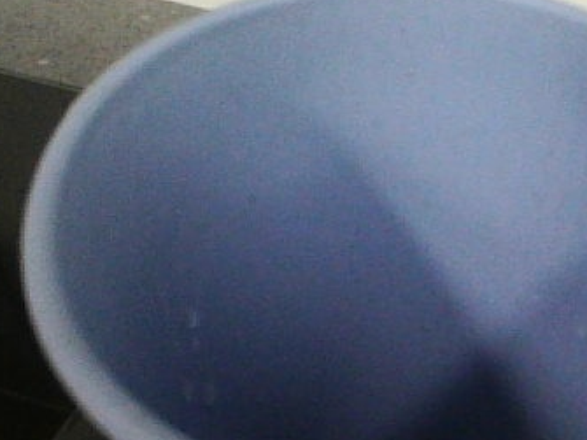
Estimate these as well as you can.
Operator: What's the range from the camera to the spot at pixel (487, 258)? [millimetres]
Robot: 147
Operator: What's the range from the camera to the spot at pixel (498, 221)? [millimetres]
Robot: 142
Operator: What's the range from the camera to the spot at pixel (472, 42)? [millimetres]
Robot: 128
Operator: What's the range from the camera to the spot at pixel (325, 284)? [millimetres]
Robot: 150
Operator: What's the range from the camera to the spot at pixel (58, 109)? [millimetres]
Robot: 399
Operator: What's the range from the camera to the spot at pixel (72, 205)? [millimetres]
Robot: 105
